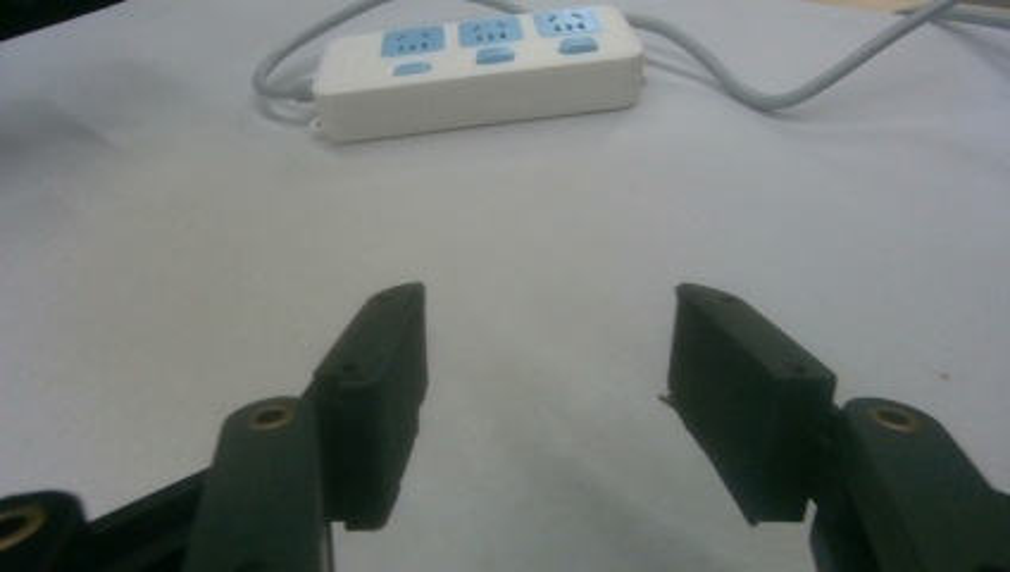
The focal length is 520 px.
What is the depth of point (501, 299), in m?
0.190
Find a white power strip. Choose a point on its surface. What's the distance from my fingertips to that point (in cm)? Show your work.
Where the fingertips would meet: pixel (545, 316), depth ≈ 11.2 cm
White power strip: pixel (527, 65), depth ≈ 25.2 cm
Forward = object depth - fingertip depth = 25.2 - 11.2 = 14.0 cm
Right of the fingertips ≈ 0.3 cm
Down from the fingertips ≈ -11.4 cm
Straight-line distance = √(forward² + right² + down²) = √(14.0² + 0.3² + (-11.4)²) = 18.1 cm
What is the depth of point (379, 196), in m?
0.239
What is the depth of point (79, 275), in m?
0.217
